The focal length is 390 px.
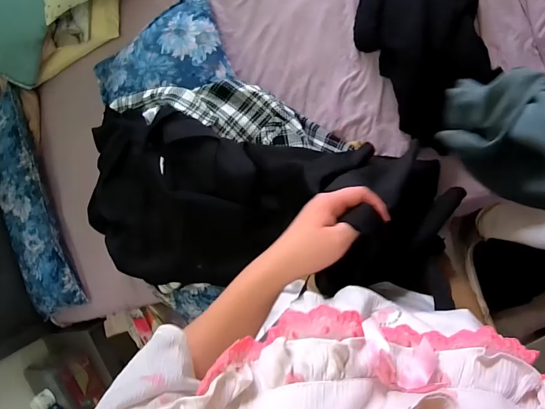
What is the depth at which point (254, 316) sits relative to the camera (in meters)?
0.366

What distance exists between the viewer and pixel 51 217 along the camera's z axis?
1160mm

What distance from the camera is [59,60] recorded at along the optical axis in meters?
1.044

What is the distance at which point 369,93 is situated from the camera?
842 mm

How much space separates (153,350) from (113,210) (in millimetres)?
554

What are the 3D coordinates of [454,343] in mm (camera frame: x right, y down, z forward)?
(137, 114, 266)

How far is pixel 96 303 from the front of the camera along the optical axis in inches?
46.31

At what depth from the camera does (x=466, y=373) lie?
0.232 meters

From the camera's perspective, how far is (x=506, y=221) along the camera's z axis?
803 mm

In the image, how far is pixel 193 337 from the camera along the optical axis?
0.376m

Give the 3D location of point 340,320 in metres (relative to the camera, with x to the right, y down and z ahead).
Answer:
(0.046, 0.084, 0.265)

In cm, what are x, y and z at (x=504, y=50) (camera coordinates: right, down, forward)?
(53.2, -36.6, 73.0)

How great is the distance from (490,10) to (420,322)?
2.648 ft

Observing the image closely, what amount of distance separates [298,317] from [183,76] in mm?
746

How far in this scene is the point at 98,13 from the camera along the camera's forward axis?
3.200ft

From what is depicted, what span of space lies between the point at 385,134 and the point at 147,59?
622 mm
